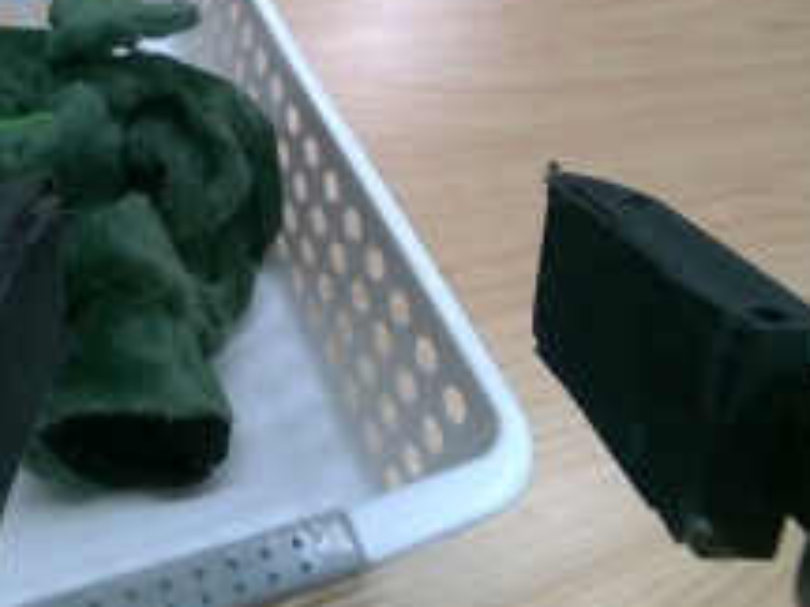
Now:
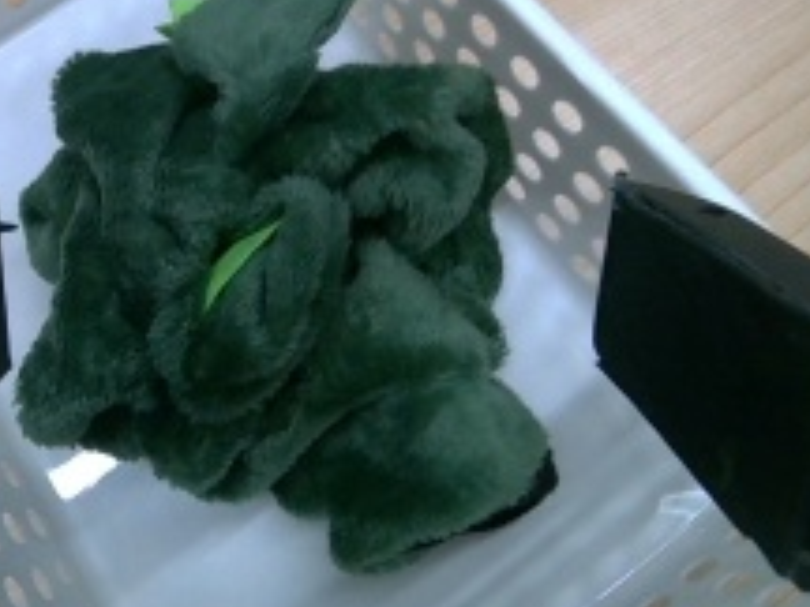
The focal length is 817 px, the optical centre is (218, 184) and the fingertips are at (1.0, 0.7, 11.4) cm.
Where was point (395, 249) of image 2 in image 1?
[155, 207]
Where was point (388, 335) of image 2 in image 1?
[116, 240]
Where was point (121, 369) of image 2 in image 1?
out of view
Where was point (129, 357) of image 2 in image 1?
out of view
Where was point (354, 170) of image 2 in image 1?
[135, 110]
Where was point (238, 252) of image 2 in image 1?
[24, 118]
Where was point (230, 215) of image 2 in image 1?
[30, 92]
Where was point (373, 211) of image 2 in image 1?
[142, 156]
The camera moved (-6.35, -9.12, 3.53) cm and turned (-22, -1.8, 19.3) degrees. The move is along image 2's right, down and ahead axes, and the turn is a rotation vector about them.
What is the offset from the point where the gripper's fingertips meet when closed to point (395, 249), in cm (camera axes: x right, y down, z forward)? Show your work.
In image 1: (155, 207)
Lens distortion: small
Without the rotation = (155, 207) rotated by (22, 1.8, -19.3) degrees = (134, -96)
Disparity in y = -96 − 249 = -345 px
Pixels from centre = -96 − 184 = -280 px
Depth = (focal length × move down − pixels from centre × move ahead) ÷ disparity = (817 × (-9.12) − (-280) × 3.53) ÷ (-345) = (-7451.04 − (-988.4)) ÷ (-345) = -6462.64 ÷ (-345) = 18.7 cm
Right of the camera = (x − centre x) × depth ÷ focal length = (395 − 218) × 18.7 ÷ 817 = 4.1 cm
Down from the camera = (y − centre y) × depth ÷ focal length = (249 − 184) × 18.7 ÷ 817 = 1.5 cm
From the fingertips = (right, down, depth) − fingertips = (4.1, 1.5, 18.7) − (1.0, 0.7, 11.4) = (3.1, 0.8, 7.3) cm
Between the fingers? no
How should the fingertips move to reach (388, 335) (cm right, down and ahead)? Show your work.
In image 1: (116, 240)
Lens distortion: small
Without the rotation = (116, 240) rotated by (22, 1.8, -19.3) degrees = (109, -48)
Disparity in y = -48 − 335 = -383 px
Pixels from centre = -48 − 184 = -232 px
Depth = (focal length × move down − pixels from centre × move ahead) ÷ disparity = (817 × (-9.12) − (-232) × 3.53) ÷ (-383) = (-7451.04 − (-818.96)) ÷ (-383) = -6632.08 ÷ (-383) = 17.3 cm
Right of the camera = (x − centre x) × depth ÷ focal length = (388 − 218) × 17.3 ÷ 817 = 3.6 cm
Down from the camera = (y − centre y) × depth ÷ focal length = (335 − 184) × 17.3 ÷ 817 = 3.2 cm
From the fingertips = (right, down, depth) − fingertips = (3.6, 3.2, 17.3) − (1.0, 0.7, 11.4) = (2.6, 2.5, 5.9) cm
Between the fingers? no
